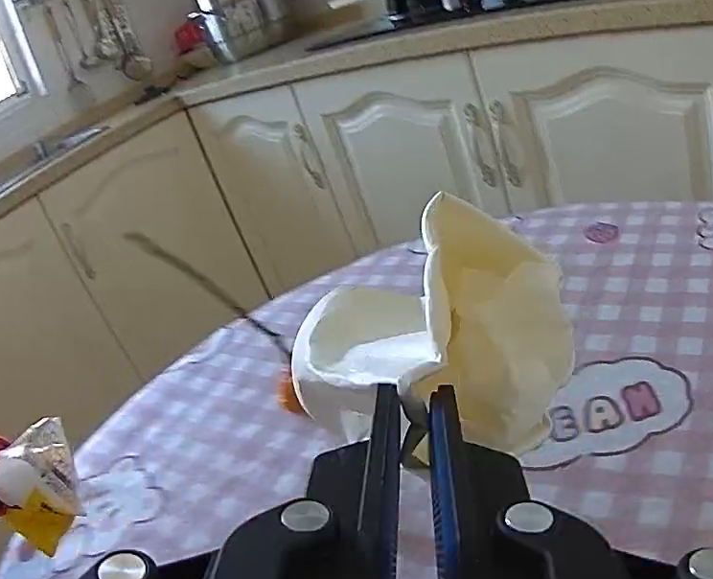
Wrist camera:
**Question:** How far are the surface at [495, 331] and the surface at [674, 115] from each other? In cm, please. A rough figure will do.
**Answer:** 70 cm

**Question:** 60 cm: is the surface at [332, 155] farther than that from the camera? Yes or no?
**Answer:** yes

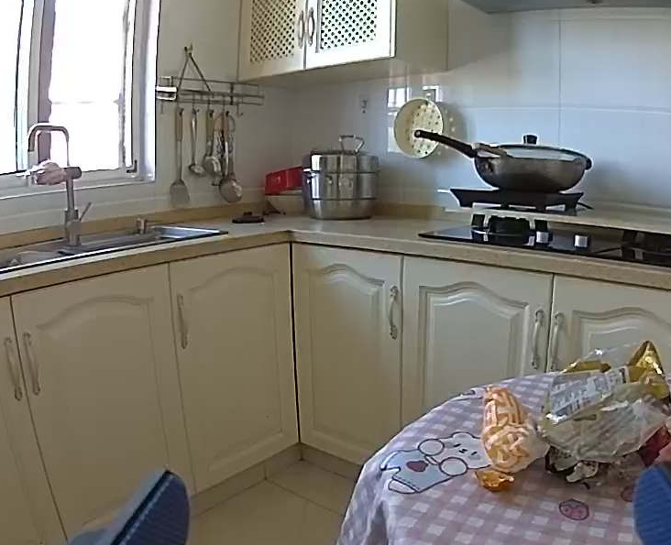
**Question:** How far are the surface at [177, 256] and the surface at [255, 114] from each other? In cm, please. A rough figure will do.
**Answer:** 105 cm

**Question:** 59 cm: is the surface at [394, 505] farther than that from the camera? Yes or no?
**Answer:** no

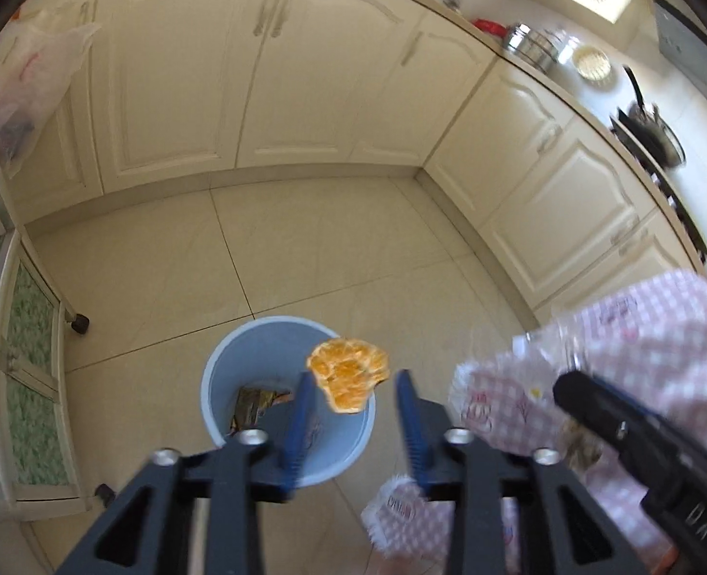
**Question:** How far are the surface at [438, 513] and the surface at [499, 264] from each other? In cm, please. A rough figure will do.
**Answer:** 104 cm

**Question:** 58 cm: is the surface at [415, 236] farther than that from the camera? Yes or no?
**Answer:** yes

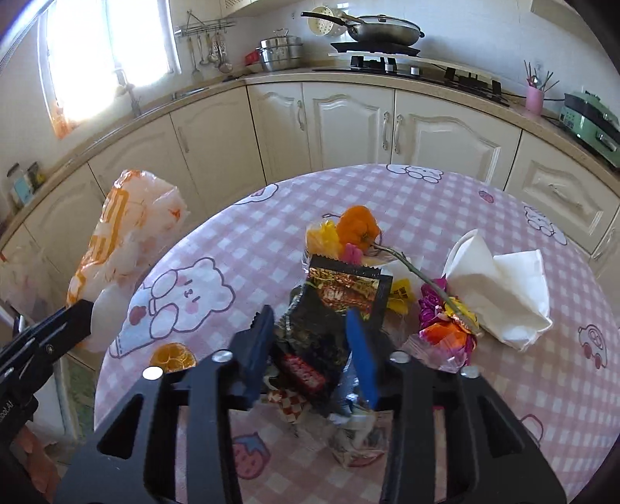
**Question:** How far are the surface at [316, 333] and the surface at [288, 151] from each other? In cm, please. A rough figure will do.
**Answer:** 118 cm

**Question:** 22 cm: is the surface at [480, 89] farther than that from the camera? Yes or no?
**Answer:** yes

